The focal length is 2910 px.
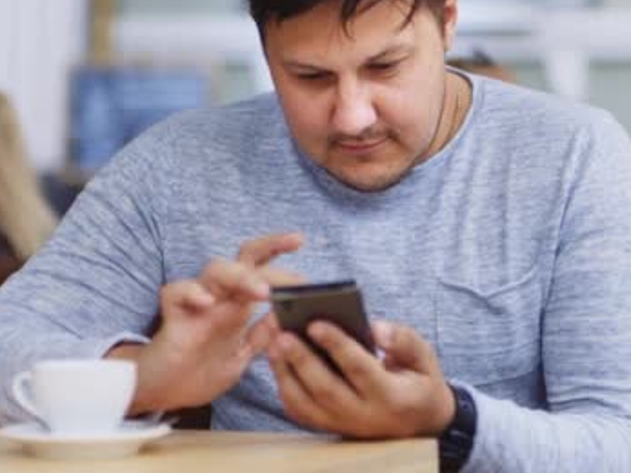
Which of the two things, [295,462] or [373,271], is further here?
[373,271]

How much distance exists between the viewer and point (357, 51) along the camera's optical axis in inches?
111

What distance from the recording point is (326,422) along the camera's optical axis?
8.11 feet

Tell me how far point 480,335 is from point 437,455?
1.59 feet

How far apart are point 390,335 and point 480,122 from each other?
711 mm

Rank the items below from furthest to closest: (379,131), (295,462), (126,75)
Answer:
(126,75) → (379,131) → (295,462)

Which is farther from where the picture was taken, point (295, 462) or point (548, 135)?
point (548, 135)

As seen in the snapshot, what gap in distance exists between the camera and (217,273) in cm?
254

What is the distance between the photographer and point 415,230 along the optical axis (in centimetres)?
302

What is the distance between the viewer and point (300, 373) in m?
2.44

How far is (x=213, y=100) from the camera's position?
1196 centimetres

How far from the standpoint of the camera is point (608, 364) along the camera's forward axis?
2.77 metres

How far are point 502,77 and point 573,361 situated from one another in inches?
108

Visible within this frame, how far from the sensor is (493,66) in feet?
18.4

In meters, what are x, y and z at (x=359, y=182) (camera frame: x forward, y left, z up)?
(2.98, -0.04, 0.05)

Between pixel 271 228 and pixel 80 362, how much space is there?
682 mm

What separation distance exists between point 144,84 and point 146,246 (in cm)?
893

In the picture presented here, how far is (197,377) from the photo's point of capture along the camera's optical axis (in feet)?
8.77

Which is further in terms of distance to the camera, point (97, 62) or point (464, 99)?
point (97, 62)

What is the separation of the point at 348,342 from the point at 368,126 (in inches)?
21.0

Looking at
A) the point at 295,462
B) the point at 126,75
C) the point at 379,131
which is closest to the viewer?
the point at 295,462

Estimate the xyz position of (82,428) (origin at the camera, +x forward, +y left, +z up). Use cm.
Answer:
(245, 20, -16)

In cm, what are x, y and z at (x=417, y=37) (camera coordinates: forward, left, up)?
(285, -10, 20)
